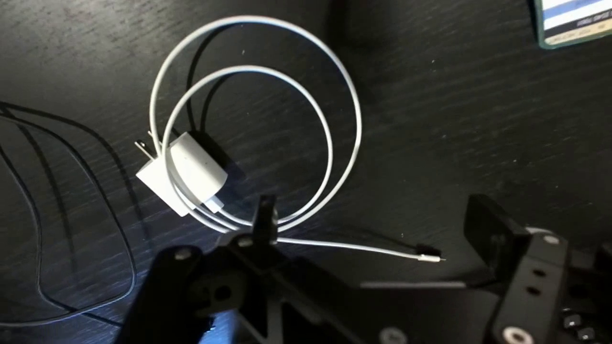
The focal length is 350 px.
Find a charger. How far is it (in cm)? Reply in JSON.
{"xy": [201, 177], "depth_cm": 23.6}
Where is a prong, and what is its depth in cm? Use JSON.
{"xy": [139, 142], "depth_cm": 25.2}
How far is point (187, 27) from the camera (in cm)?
22.0
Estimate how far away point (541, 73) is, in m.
0.237
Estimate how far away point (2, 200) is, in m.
0.271
